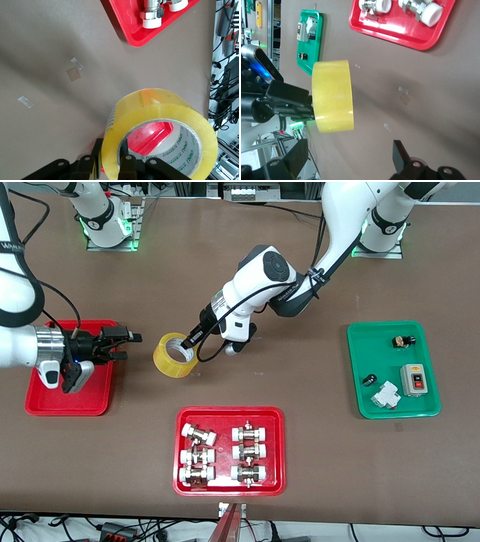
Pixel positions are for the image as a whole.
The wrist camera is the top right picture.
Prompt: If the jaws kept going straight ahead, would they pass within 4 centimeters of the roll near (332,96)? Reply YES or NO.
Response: NO

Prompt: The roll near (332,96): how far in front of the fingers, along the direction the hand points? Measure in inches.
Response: 2.4 inches along the approach axis.

